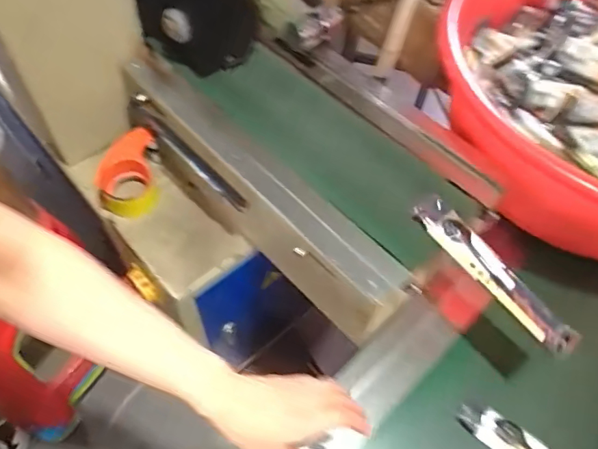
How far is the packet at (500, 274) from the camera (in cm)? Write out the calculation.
Endpoints: (420, 202), (572, 351)
Physical span ≈ 27.0 cm
Span in the image = √((572 − 420)² + (351 − 202)²) = 213 px
Focal length ≈ 480 px
Distance = focal length × physical span ÷ span in the image = 480 × 27.0 ÷ 213 = 60.8 cm
